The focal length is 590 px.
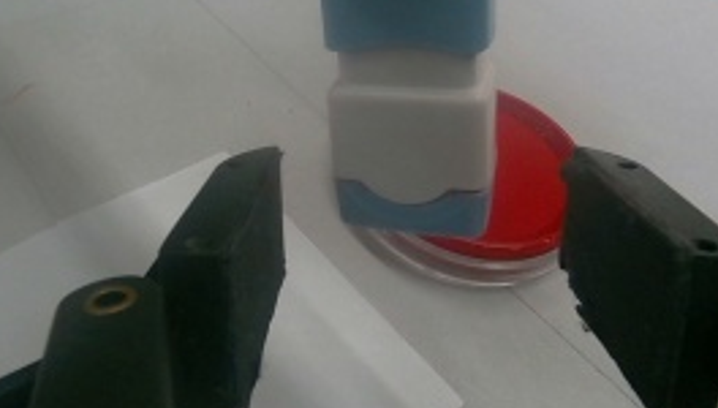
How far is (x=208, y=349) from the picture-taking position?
0.074 meters

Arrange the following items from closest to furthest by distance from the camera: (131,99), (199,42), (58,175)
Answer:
(58,175), (131,99), (199,42)

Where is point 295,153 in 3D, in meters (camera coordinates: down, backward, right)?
(-0.017, -0.196, -0.021)

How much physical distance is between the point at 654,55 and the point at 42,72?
25.8 centimetres

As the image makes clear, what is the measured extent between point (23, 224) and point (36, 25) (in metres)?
0.097

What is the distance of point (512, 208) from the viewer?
6.96 inches

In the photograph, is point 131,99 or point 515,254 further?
point 131,99

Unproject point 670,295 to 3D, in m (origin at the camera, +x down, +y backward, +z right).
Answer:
(0.011, -0.072, 0.038)

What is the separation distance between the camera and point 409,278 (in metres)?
0.170

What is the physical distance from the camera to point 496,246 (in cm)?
16.5

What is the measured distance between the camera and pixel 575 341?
16.5 cm

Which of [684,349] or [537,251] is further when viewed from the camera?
[537,251]

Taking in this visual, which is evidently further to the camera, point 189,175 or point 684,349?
point 189,175

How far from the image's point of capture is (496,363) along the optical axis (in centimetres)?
15.7

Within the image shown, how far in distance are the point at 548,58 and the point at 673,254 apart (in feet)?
0.661

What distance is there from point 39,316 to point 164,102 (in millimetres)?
84

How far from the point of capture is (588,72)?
253 millimetres

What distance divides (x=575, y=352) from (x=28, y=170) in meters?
0.165

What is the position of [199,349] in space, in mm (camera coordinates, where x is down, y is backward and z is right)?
(18, -74, -19)

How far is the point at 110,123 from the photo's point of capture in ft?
0.633

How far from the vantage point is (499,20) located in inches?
10.64

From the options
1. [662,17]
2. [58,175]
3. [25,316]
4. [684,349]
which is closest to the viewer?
[684,349]

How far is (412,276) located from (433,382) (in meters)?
0.031
